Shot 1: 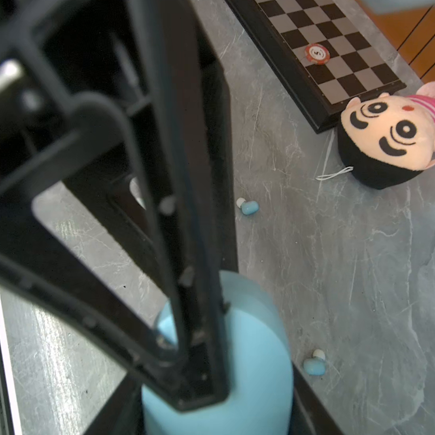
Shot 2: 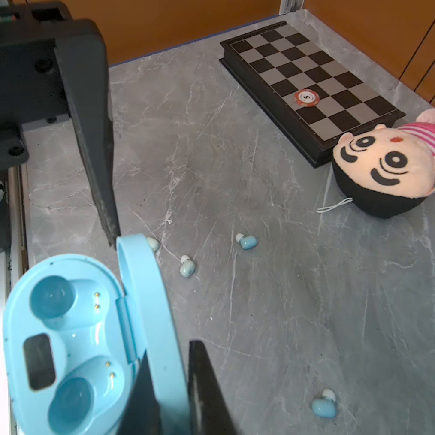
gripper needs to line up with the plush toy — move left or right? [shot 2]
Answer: Right
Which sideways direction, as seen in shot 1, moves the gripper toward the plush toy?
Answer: Right
